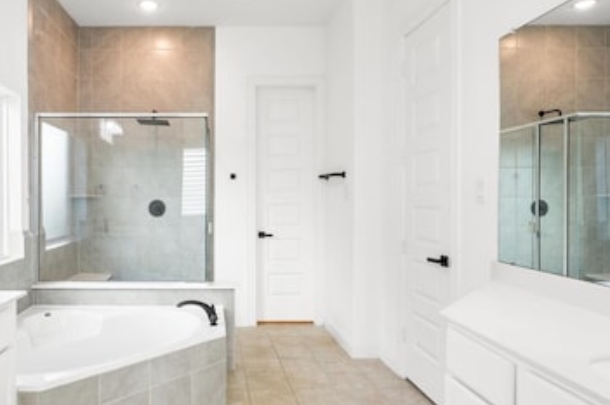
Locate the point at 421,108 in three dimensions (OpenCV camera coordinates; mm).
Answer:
(685, -592, 3001)

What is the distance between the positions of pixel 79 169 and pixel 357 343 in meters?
2.57

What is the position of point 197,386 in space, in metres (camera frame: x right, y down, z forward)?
(-0.61, 1.01, 2.42)

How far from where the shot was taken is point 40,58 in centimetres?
298

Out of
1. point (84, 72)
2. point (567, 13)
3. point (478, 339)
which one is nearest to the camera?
point (478, 339)

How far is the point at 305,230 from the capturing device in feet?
14.6

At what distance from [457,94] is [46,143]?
2.76 meters

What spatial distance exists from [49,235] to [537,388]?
10.2 feet

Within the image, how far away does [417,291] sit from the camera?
3049 millimetres

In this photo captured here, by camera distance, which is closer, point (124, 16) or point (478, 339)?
point (478, 339)

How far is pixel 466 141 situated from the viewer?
2490mm

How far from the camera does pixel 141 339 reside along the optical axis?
2.87 meters

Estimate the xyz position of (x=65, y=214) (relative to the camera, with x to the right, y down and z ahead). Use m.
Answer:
(-1.90, 0.10, 3.23)

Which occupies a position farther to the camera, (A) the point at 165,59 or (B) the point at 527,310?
(A) the point at 165,59

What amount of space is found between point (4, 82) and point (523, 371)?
2927 millimetres

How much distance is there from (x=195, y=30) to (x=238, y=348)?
2.89 metres

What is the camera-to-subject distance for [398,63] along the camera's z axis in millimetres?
3271

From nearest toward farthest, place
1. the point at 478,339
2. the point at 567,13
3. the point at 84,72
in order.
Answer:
the point at 478,339 < the point at 567,13 < the point at 84,72

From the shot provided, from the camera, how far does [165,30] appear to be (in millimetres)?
4011

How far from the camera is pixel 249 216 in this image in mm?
4191

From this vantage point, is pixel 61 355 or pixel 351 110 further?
pixel 351 110

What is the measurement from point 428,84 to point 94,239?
8.72 feet

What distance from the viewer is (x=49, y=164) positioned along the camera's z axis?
3089mm
